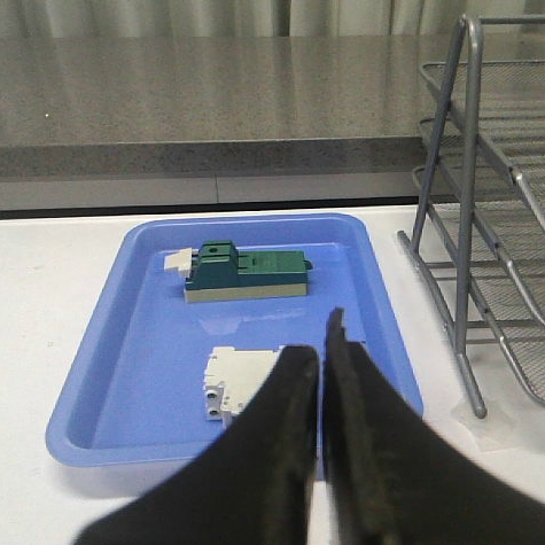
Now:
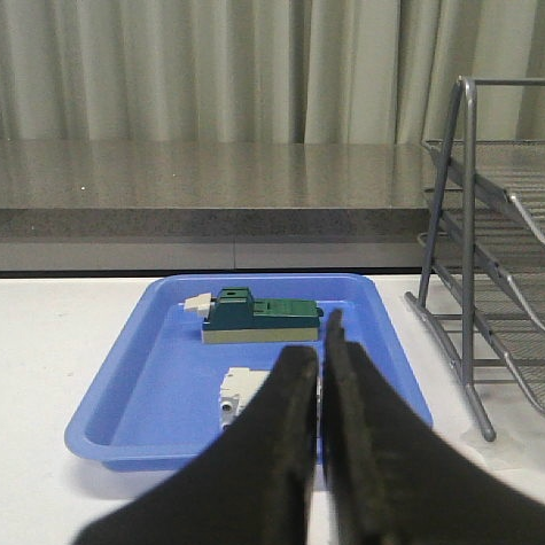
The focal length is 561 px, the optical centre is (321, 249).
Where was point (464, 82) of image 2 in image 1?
[468, 22]
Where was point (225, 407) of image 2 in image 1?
[210, 396]
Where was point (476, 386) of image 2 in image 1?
[468, 350]
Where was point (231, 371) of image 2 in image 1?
[215, 351]
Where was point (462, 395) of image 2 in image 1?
[454, 361]
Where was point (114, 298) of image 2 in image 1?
[90, 245]
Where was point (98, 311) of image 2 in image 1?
[75, 262]
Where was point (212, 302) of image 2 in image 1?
[194, 259]
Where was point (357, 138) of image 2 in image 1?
[348, 26]
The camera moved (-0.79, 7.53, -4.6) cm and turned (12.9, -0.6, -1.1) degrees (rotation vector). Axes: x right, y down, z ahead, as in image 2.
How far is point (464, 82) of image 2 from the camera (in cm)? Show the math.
Match in image 1: (468, 22)
Lens distortion: small
Without the rotation = (468, 22) rotated by (-12.9, 0.6, 1.1) degrees = (468, 161)
Parallax in y = 161 - 82 = 79 px
Pixels from centre = 161 - 249 = -88 px
Depth = (focal length * move down - pixels from centre * move ahead) / parallax = (561 * 7.53 - (-88) * (-4.6)) / 79 = (4224.33 - 404.8) / 79 = 3819.53 / 79 = 48.3 cm
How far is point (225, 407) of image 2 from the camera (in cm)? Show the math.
Match in image 1: (210, 396)
Lens distortion: small
Without the rotation = (210, 396) rotated by (-12.9, 0.6, 1.1) degrees = (202, 539)
Parallax in y = 539 - 407 = 132 px
Pixels from centre = 539 - 249 = 290 px
Depth = (focal length * move down - pixels from centre * move ahead) / parallax = (561 * 7.53 - 290 * (-4.6)) / 132 = (4224.33 - (-1334)) / 132 = 5558.33 / 132 = 42.1 cm
